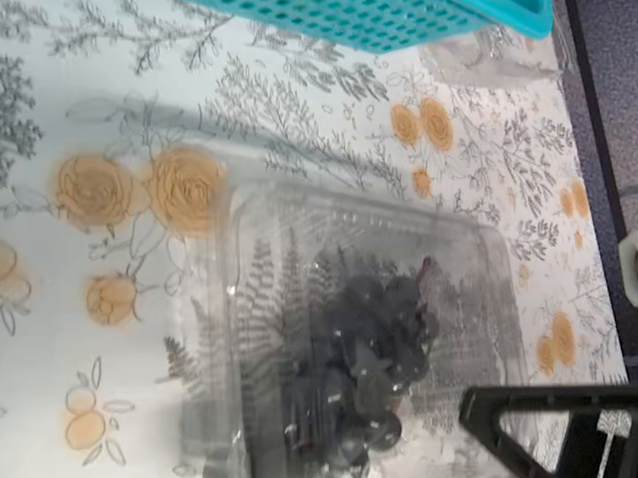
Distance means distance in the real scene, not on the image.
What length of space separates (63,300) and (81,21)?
0.351 feet

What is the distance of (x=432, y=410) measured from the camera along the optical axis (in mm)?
316

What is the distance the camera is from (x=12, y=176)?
0.194 meters

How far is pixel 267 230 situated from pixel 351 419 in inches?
3.68

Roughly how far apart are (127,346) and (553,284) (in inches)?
15.17

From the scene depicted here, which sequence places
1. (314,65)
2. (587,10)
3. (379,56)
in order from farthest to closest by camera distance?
(587,10)
(379,56)
(314,65)

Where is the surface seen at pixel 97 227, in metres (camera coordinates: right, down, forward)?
(-0.083, -0.004, 0.209)

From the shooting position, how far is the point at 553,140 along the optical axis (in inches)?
21.11

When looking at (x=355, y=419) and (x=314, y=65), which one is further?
(x=314, y=65)

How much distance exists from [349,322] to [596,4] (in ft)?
1.912

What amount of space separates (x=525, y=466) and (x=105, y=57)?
22.4cm

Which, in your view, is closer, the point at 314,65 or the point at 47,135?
the point at 47,135

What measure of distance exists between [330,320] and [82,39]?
16.0cm

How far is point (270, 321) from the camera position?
252mm

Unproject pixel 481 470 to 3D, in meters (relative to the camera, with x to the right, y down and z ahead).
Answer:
(0.106, 0.141, 0.331)

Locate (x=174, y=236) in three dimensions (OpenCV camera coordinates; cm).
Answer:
(-6.0, -0.1, 23.0)

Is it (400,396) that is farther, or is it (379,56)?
(379,56)

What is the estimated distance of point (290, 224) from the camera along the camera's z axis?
27.3cm

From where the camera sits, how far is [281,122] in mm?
286

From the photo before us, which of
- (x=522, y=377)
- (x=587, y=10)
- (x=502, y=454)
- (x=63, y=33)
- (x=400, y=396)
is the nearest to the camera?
(x=502, y=454)

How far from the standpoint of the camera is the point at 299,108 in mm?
297

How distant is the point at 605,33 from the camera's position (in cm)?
62.6

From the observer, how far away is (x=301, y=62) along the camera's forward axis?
0.306m
